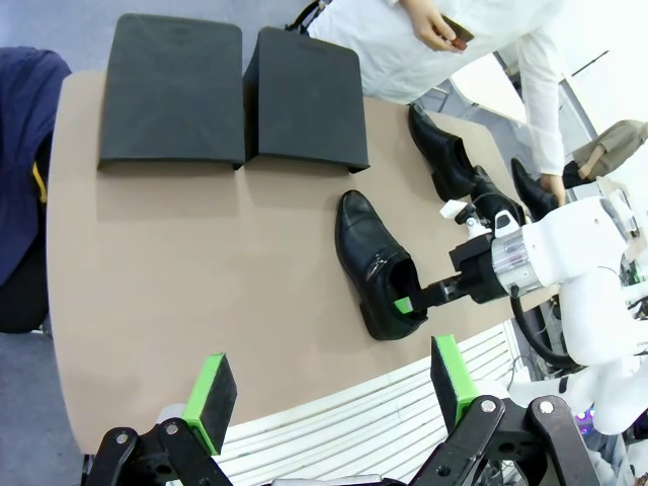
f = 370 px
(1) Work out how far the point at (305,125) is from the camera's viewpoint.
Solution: 59.2 cm
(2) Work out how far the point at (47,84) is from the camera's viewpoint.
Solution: 58.1 cm
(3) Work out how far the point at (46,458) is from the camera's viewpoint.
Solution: 87.4 cm
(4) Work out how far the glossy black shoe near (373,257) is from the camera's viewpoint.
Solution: 57.9 cm
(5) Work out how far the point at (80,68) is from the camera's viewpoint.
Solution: 132.1 cm
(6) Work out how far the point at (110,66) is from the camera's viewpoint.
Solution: 42.5 cm
